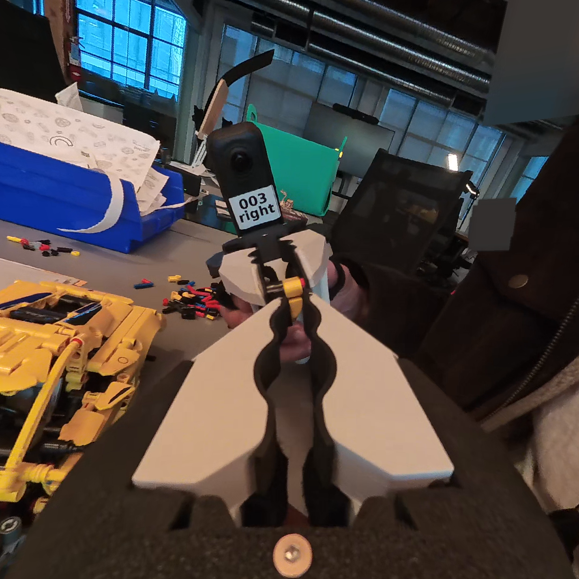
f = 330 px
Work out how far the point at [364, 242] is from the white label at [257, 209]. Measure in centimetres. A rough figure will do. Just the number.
106
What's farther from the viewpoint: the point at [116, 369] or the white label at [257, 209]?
white label at [257, 209]
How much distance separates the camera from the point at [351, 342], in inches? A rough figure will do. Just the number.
4
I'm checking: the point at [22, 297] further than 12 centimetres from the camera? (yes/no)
yes
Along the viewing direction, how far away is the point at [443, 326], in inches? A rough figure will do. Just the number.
13
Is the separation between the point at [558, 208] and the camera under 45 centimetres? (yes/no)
yes
